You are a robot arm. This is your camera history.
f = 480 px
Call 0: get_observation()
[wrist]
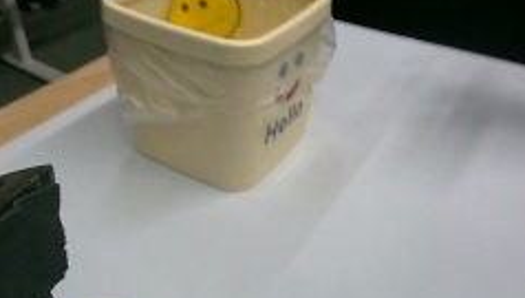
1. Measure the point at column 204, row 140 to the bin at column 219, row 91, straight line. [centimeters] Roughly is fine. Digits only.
6
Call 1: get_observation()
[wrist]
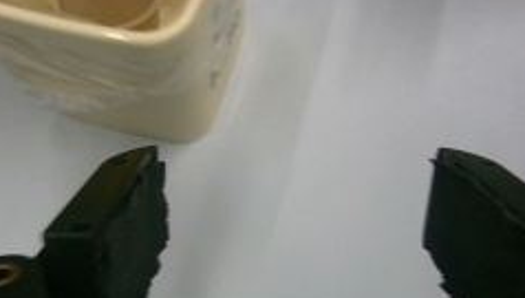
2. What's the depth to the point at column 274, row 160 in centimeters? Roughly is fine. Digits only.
38
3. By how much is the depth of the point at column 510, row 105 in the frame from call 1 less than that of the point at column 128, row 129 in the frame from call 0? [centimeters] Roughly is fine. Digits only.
11
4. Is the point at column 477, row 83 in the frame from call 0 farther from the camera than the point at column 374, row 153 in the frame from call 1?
Yes
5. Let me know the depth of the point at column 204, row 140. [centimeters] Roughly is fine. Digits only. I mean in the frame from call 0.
41
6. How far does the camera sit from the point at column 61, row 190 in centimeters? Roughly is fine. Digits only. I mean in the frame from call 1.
37
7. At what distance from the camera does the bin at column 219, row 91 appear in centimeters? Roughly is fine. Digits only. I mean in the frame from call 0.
37
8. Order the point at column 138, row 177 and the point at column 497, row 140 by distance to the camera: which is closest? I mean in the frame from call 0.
point at column 138, row 177
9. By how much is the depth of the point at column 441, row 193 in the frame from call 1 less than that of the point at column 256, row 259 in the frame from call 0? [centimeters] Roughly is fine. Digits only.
28
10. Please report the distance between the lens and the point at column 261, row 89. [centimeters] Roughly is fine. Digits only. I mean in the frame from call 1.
41
